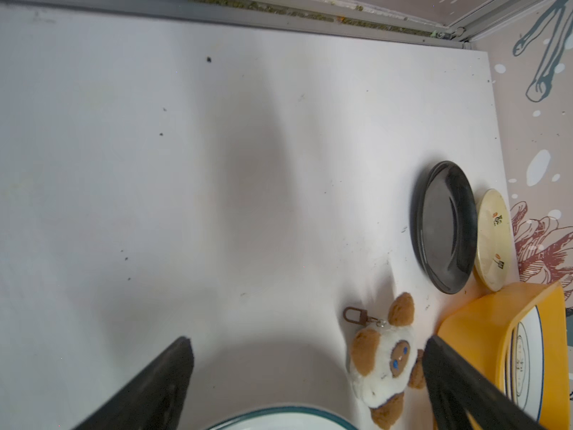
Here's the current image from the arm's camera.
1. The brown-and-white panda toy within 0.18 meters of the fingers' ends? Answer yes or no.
Yes
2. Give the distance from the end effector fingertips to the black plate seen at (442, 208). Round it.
It's 0.28 meters.
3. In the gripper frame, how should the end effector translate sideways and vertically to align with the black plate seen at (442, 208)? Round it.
It's 0.18 meters right and 0.05 meters down in the gripper's frame.
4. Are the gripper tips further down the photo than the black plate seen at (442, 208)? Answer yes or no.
Yes.
